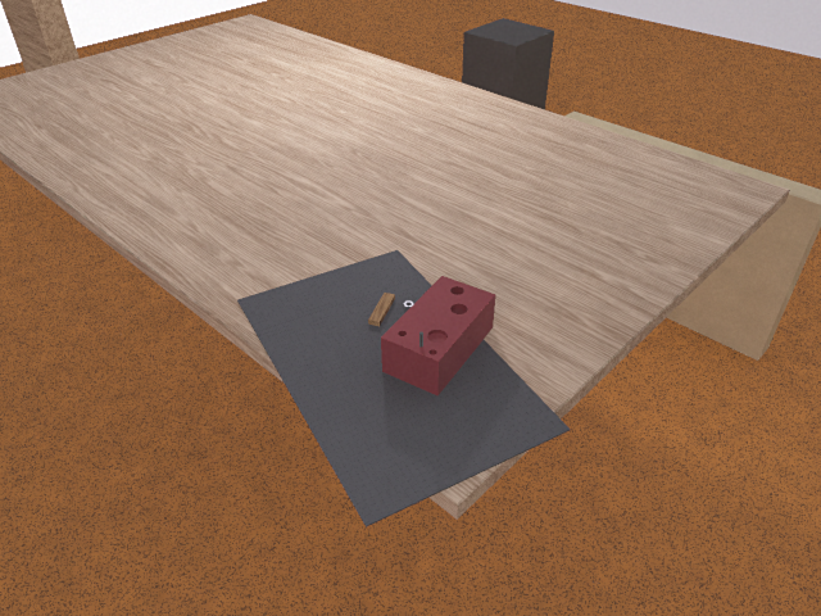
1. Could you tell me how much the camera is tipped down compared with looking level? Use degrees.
39 deg
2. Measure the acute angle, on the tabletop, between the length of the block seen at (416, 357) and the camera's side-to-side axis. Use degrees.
58 deg
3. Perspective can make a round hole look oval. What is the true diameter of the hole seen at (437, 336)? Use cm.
2.4 centimeters
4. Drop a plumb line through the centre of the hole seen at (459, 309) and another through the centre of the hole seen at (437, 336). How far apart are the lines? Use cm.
5.9 centimeters
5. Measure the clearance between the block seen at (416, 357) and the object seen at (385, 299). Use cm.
5.2 centimeters
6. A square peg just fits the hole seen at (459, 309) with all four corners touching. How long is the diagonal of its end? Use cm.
2.1 centimeters
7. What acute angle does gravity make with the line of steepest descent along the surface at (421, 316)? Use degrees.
90 deg
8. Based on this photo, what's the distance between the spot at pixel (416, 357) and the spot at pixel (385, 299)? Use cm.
17.4 centimeters
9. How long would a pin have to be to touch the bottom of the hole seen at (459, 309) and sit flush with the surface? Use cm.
0.8 centimeters
